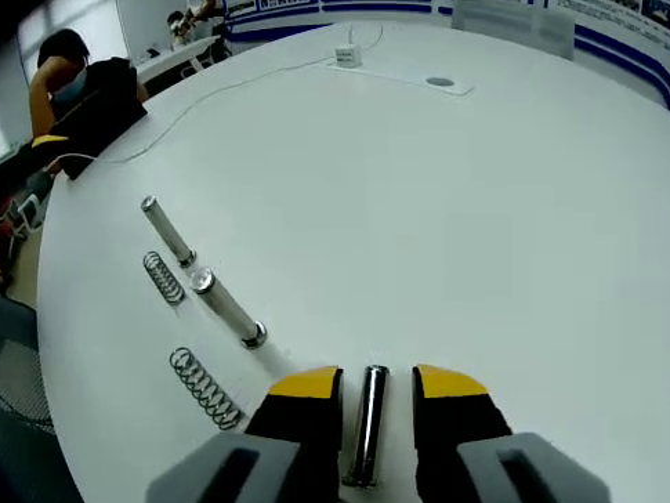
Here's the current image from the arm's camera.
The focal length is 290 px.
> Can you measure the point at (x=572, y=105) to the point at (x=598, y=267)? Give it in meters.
Roughly 0.329 meters.
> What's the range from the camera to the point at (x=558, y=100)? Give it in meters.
That's 0.299 meters.
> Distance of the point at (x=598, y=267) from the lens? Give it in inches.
I'd say 5.4 inches.
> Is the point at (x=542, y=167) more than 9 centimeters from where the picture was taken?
Yes.
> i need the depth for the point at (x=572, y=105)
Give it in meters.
0.287 meters, roughly.
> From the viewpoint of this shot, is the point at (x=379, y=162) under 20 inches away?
Yes.
